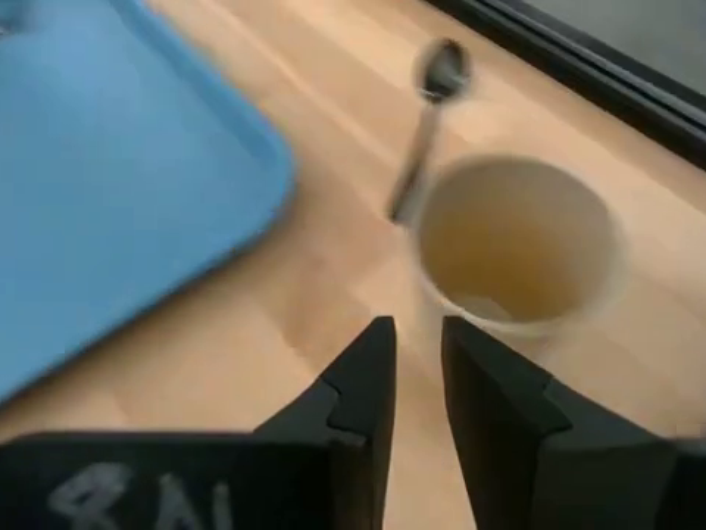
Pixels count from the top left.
<question>How far back from the lens is the dark spoon at (446, 69) (cm)?</question>
<answer>38.6 cm</answer>
<question>Quick one: lateral offset from the jaws to the dark spoon at (446, 69) (cm)?</question>
<answer>right by 5.2 cm</answer>
